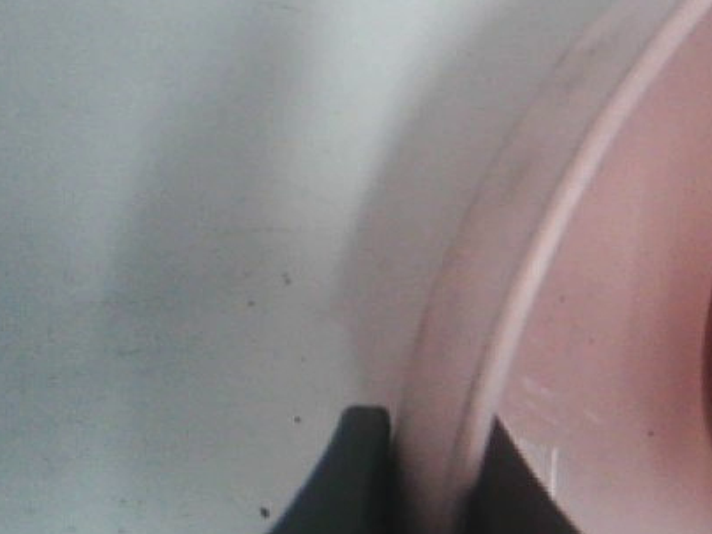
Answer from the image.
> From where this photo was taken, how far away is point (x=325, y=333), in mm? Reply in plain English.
Point (x=325, y=333) lies at roughly 149mm from the camera.
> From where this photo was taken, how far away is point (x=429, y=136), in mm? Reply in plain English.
Point (x=429, y=136) lies at roughly 155mm from the camera.
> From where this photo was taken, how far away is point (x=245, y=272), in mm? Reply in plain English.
Point (x=245, y=272) lies at roughly 141mm from the camera.
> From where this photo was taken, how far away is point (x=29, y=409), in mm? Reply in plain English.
Point (x=29, y=409) lies at roughly 127mm from the camera.
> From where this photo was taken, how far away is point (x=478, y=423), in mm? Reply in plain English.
Point (x=478, y=423) lies at roughly 94mm from the camera.
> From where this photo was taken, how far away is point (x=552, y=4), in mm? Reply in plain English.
Point (x=552, y=4) lies at roughly 165mm from the camera.
